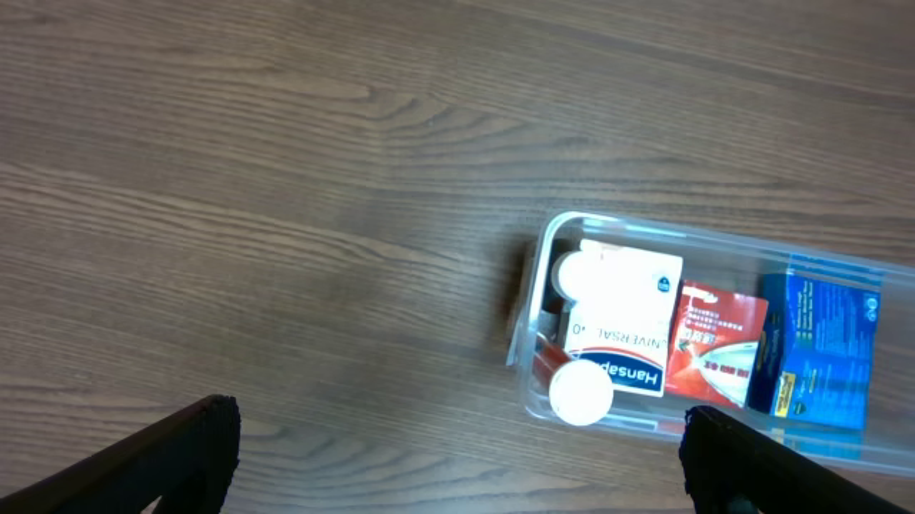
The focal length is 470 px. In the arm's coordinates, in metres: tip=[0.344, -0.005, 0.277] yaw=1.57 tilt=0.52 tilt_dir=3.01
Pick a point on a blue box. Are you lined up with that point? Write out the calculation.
Blue box: pixel (811, 373)
Going straight down, the gripper lands at: (431, 319)
Error right in the image ≈ 0.292 m
Error up in the image ≈ -0.039 m
Image right, in the arm's axes = (cos(yaw), sin(yaw)) = (cos(1.57), sin(1.57)) = (0.001, 1.000)
Image up, in the arm's axes = (-sin(yaw), cos(yaw)) = (-1.000, 0.001)
Move = error right × image right + error up × image up = 0.292 × (0.001, 1.000) + (-0.039) × (-1.000, 0.001) = (0.039, 0.292) m
Target = tip + move = (0.344, -0.005) + (0.039, 0.292) = (0.383, 0.287) m
Distance to move = √(0.039² + 0.292²) = 0.295 m
Lined up (within 0.02 m)? 0.295 ≥ 0.02, so no
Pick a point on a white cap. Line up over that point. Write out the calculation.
White cap: pixel (579, 384)
Going straight down, the gripper lands at: (431, 319)
Error right in the image ≈ 0.075 m
Error up in the image ≈ -0.024 m
Image right, in the arm's axes = (cos(yaw), sin(yaw)) = (cos(1.57), sin(1.57)) = (0.001, 1.000)
Image up, in the arm's axes = (-sin(yaw), cos(yaw)) = (-1.000, 0.001)
Move = error right × image right + error up × image up = 0.075 × (0.001, 1.000) + (-0.024) × (-1.000, 0.001) = (0.024, 0.075) m
Target = tip + move = (0.344, -0.005) + (0.024, 0.075) = (0.368, 0.070) m
Distance to move = √(0.024² + 0.075²) = 0.079 m
Already lined up (within 0.02 m)? 0.079 ≥ 0.02, so no
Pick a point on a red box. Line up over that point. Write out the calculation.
Red box: pixel (719, 319)
Going straight down, the gripper lands at: (431, 319)
Error right in the image ≈ 0.222 m
Error up in the image ≈ 0.003 m
Image right, in the arm's axes = (cos(yaw), sin(yaw)) = (cos(1.57), sin(1.57)) = (0.001, 1.000)
Image up, in the arm's axes = (-sin(yaw), cos(yaw)) = (-1.000, 0.001)
Move = error right × image right + error up × image up = 0.222 × (0.001, 1.000) + 0.003 × (-1.000, 0.001) = (-0.003, 0.222) m
Target = tip + move = (0.344, -0.005) + (-0.003, 0.222) = (0.341, 0.217) m
Distance to move = √((-0.003)² + 0.222²) = 0.222 m
Already lined up (within 0.02 m)? 0.222 ≥ 0.02, so no
